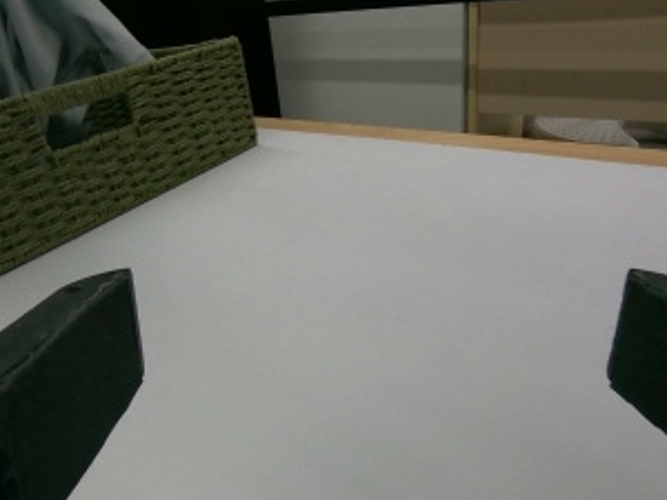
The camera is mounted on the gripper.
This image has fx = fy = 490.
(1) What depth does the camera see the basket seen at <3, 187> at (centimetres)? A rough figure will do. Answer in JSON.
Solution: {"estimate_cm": 36}
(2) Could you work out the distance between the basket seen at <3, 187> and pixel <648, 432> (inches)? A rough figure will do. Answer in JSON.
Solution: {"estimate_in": 17}
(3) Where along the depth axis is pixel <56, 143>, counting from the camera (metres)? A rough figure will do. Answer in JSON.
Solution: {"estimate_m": 0.42}
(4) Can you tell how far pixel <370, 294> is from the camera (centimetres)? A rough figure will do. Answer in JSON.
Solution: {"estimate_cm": 29}
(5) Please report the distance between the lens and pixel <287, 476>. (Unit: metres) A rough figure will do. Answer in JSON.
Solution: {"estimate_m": 0.20}
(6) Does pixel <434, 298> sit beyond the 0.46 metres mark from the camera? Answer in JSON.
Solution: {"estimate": false}
